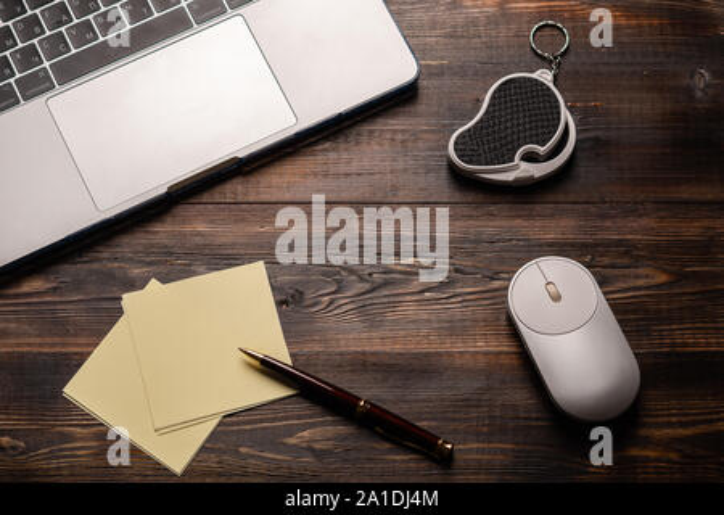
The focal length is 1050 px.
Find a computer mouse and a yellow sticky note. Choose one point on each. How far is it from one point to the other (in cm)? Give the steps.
Computer mouse: pixel (573, 338), depth ≈ 60.4 cm
Yellow sticky note: pixel (129, 401), depth ≈ 63.9 cm
Offset across the image ≈ 26.7 cm
Depth offset = 63.9 − 60.4 = 3.5 cm
Total distance = √(offset across the image² + depth offset²) = √(26.7² + 3.5²) = 26.9 cm
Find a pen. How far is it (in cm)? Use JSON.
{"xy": [357, 409], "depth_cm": 62.5}
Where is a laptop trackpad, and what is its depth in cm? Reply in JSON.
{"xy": [171, 113], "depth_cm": 65.0}
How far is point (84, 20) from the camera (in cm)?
64.6
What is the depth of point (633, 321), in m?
0.64
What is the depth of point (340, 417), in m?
0.63
